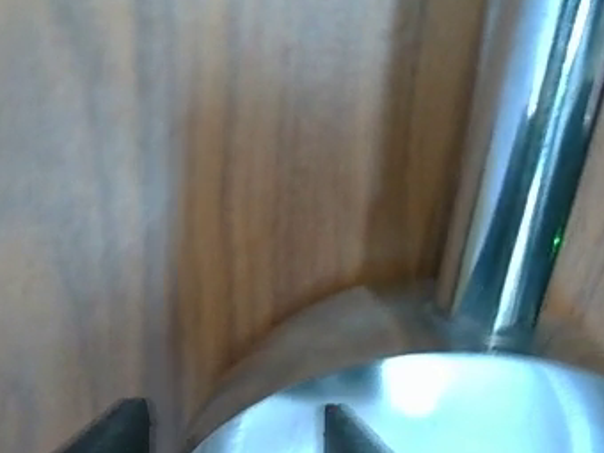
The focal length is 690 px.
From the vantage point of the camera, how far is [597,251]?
0.16 m

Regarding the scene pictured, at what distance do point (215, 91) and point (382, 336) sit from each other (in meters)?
0.06

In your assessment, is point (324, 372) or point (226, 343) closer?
point (324, 372)

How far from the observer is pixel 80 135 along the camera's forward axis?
0.503ft

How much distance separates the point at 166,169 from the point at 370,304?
5.4 centimetres

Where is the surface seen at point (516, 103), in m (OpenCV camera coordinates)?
(0.036, -0.020, 0.121)

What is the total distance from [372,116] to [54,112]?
69 millimetres

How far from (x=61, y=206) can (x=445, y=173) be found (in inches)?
3.41

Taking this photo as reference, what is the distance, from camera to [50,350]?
0.17 m

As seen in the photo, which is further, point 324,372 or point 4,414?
point 4,414

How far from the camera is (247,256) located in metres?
0.16

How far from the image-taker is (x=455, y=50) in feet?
0.49

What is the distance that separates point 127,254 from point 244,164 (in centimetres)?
3.5

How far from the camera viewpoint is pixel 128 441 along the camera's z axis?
0.11 meters

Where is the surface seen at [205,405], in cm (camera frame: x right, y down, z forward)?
(-2.4, 4.4, 16.5)

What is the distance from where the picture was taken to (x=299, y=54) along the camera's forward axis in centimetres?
15.0

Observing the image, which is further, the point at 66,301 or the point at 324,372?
the point at 66,301

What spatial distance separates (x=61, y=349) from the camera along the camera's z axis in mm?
165

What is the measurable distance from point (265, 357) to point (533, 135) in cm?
7.3

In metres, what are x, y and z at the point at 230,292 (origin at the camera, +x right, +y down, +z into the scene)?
(-0.017, 0.016, 0.162)

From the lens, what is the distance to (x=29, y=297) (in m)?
0.16
